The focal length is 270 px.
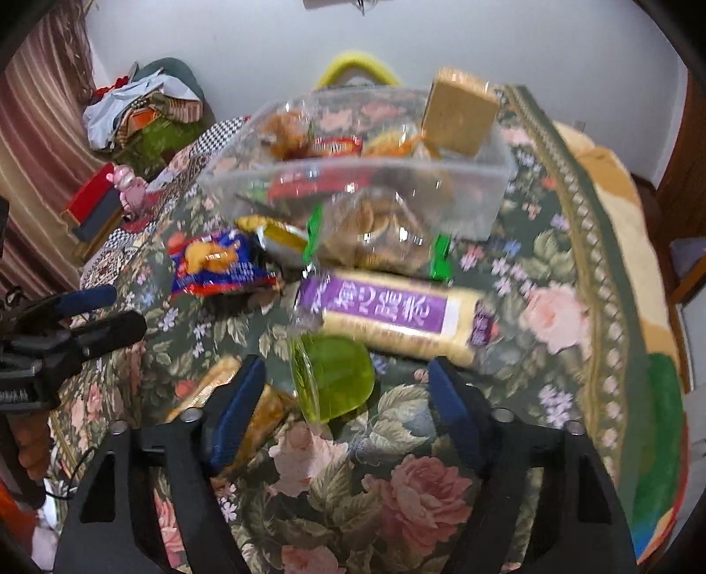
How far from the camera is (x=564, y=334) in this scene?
0.130 metres

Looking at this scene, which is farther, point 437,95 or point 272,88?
point 272,88

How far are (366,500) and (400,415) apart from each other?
0.168 feet

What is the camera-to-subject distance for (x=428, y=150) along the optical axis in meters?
0.210

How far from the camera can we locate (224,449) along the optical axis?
6.5 cm

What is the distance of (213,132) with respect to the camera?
0.765 metres

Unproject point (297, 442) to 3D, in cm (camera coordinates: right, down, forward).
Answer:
(-2.7, 8.4, 13.6)

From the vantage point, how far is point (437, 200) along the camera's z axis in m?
0.173

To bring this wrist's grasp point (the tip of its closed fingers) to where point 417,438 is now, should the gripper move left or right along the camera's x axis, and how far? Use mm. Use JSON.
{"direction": "right", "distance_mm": 37}

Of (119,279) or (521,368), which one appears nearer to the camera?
(521,368)

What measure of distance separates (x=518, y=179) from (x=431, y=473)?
0.268 metres

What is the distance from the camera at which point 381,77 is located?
3.321 ft

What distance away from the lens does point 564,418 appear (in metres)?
0.108

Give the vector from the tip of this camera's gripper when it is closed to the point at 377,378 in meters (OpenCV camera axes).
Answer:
(0.018, 0.012, 0.022)

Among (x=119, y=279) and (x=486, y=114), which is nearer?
(x=486, y=114)

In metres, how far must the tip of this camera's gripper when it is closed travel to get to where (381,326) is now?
0.031

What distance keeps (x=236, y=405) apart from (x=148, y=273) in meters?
0.281

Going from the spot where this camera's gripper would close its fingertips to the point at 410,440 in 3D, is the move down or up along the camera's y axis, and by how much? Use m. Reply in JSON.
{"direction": "down", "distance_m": 0.042}

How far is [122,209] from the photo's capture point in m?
0.747

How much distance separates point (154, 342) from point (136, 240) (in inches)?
20.80

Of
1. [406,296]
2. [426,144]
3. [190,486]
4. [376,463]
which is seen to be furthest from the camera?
[426,144]

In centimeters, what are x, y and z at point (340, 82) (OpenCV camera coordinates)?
(-2.2, -105.3, 106.7)

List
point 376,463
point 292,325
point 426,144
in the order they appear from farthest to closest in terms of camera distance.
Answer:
1. point 426,144
2. point 292,325
3. point 376,463

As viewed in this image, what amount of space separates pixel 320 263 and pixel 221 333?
9.3cm

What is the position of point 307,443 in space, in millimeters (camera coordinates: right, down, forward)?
(-21, 84, 135)

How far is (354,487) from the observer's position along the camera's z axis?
0.110 m

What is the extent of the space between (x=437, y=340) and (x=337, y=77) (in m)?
1.419
